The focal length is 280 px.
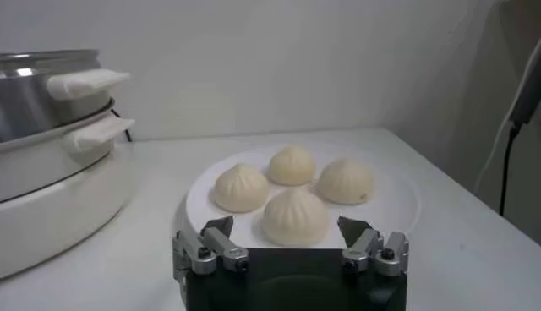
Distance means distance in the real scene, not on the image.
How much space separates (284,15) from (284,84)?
0.140 metres

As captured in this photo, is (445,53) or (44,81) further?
(445,53)

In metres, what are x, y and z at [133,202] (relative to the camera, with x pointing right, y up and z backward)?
(-0.221, -0.072, -0.434)

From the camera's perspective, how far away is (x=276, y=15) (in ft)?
1.876

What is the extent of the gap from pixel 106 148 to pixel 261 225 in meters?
0.234

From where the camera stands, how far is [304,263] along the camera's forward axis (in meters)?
0.151

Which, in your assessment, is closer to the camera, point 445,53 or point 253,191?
point 253,191

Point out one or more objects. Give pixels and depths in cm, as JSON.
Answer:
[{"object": "white plate", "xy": [393, 196], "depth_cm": 38.4}, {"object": "shiny steamer", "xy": [42, 127], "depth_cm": 28.0}]

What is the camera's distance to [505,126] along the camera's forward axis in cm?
67.8

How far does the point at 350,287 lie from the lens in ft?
0.435

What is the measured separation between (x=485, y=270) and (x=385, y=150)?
334 mm

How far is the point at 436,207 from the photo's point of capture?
1.300ft

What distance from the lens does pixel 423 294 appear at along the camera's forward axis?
0.861ft

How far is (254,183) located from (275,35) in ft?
1.198

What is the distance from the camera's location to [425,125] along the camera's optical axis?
2.245ft

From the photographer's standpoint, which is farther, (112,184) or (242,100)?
(242,100)

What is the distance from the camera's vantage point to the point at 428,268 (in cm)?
29.1

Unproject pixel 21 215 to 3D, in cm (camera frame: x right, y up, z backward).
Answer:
(-25.4, -6.0, -27.7)
